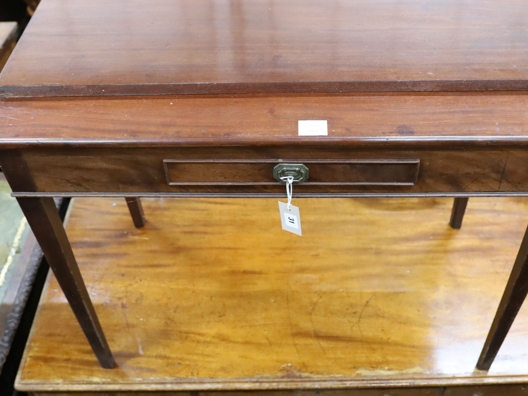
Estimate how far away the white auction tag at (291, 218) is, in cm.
103.9
